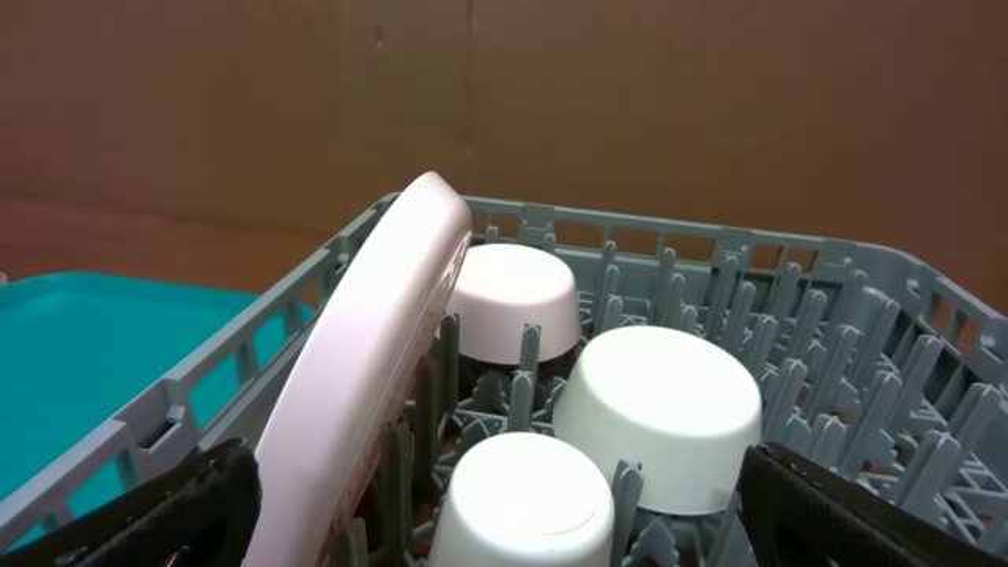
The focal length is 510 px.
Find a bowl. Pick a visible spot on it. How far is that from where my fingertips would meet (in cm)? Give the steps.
Where the fingertips would meet: pixel (498, 468), depth ≈ 9.5 cm
Bowl: pixel (526, 517), depth ≈ 16.0 cm
Ahead = object depth − fingertip depth = 16.0 − 9.5 = 6.5 cm
Right of the fingertips ≈ 0.9 cm
Down from the fingertips ≈ 3.9 cm
Distance = √(ahead² + right² + down²) = √(6.5² + 0.9² + 3.9²) = 7.6 cm
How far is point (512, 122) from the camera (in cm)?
56.1
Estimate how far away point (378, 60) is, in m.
0.558
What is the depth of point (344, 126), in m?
0.598
